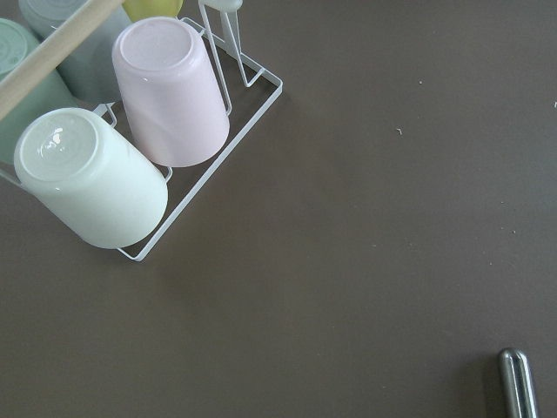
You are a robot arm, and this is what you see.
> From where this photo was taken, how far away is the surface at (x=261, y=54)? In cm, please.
About 43.8 centimeters
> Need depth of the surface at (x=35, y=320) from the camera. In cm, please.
About 36.0 centimeters
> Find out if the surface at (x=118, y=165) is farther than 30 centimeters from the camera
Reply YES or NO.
NO
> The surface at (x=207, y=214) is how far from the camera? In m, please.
About 0.390 meters
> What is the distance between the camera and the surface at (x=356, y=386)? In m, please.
About 0.355 meters
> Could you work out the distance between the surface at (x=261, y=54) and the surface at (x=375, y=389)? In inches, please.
About 13.9 inches
